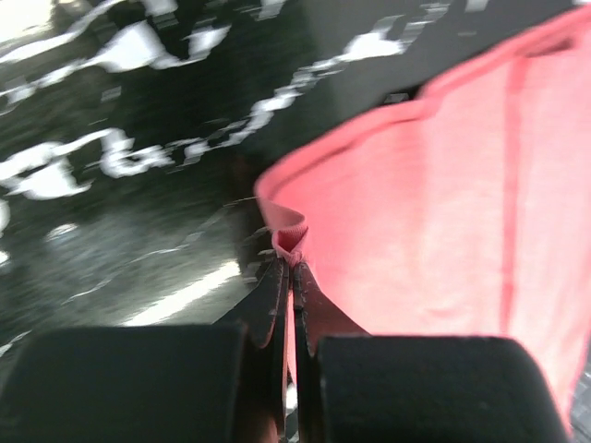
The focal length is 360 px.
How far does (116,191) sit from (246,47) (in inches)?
3.26

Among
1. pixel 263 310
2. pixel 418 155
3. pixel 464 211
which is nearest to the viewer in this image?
pixel 263 310

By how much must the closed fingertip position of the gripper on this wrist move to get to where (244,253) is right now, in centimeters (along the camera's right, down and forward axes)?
(-2.6, -0.4, 4.5)

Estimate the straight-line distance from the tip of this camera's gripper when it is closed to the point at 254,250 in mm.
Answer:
52

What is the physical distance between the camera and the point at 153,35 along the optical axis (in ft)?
0.447

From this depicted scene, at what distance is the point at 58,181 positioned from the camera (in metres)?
0.144

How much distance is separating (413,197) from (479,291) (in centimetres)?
13.8

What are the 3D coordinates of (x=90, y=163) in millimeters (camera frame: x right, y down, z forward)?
(-85, -25, 146)

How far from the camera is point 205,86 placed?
15.2 centimetres

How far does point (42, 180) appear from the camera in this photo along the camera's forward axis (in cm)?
14.1

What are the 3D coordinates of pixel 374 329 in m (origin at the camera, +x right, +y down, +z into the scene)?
(0.058, 0.078, 0.269)

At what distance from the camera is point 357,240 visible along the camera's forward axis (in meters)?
0.224

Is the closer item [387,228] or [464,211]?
[387,228]

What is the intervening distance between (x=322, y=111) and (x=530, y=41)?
0.144 m

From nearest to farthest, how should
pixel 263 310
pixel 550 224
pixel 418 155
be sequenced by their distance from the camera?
pixel 263 310
pixel 418 155
pixel 550 224

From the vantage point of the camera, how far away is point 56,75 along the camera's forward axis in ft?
0.424

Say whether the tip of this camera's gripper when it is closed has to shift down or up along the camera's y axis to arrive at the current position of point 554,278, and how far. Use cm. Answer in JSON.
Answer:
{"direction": "down", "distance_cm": 3.3}

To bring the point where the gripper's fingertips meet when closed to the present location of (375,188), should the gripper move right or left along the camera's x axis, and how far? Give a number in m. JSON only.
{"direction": "right", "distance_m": 0.048}

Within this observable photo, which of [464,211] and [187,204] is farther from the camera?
[464,211]

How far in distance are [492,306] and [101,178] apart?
0.332 m

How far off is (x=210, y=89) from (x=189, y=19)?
2.6 centimetres

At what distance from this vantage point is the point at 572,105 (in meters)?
0.256

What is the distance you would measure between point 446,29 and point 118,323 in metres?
0.229

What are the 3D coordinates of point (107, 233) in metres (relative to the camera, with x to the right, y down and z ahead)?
(-0.085, 0.004, 0.160)

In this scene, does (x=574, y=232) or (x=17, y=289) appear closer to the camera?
(x=17, y=289)

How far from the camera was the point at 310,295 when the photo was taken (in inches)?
4.04

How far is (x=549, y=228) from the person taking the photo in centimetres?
31.1
